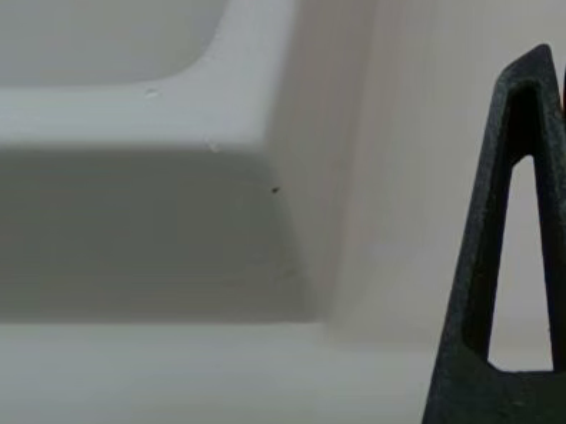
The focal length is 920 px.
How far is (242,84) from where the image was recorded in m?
0.19

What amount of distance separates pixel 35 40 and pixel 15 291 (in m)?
0.17

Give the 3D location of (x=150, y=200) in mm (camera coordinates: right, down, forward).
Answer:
(-25, -3, 192)

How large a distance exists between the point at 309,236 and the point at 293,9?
51 millimetres

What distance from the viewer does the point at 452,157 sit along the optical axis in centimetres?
24.4

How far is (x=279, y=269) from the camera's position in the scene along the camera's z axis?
0.20 meters

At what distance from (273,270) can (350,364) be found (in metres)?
0.03

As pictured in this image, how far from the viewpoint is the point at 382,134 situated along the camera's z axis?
0.25m

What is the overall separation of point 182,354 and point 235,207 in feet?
0.13

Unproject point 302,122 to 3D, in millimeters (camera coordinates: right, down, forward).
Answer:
(5, -20, 203)

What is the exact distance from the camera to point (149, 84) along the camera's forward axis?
0.622 feet

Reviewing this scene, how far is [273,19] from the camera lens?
0.21m

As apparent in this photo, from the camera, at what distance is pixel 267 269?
203mm

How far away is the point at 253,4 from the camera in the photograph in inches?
8.25

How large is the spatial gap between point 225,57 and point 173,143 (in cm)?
2.6

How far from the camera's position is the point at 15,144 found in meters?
0.19

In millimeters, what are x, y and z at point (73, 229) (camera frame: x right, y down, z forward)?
(-41, 3, 201)
